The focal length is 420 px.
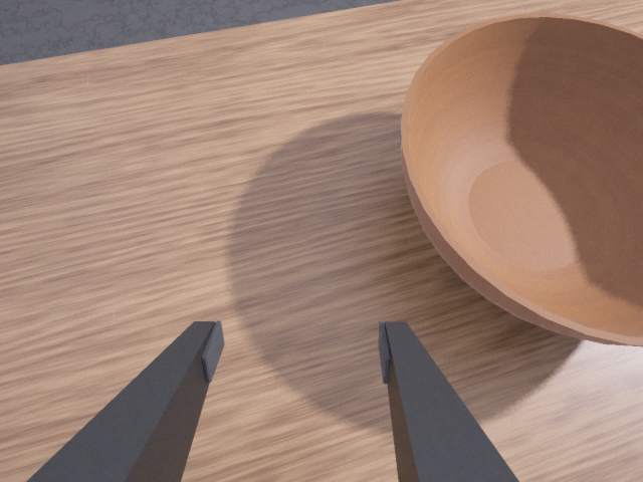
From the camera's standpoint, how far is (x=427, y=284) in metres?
0.231

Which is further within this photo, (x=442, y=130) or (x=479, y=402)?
(x=442, y=130)

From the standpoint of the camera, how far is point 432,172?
0.792 ft

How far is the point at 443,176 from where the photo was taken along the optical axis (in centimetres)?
24.8

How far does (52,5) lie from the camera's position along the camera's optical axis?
61.63 inches

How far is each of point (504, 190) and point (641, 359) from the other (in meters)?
0.113

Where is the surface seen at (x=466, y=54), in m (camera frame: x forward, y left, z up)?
(0.233, -0.080, 0.103)

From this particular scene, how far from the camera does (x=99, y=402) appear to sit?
198 millimetres

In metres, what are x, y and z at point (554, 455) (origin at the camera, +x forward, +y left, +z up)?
(0.199, -0.109, -0.101)

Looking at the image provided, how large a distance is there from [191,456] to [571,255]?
223 mm

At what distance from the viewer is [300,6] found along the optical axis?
5.360 feet

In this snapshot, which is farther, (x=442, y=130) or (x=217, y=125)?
(x=217, y=125)

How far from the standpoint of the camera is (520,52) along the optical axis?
0.244 m

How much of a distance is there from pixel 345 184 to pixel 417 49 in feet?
0.421

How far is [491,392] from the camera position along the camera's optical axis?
0.686 ft

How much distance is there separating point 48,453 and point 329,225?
0.172 metres

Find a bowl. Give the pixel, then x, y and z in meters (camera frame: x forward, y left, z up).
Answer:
[536,169], at (0.262, -0.133, 0.044)

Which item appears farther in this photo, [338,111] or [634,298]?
[338,111]
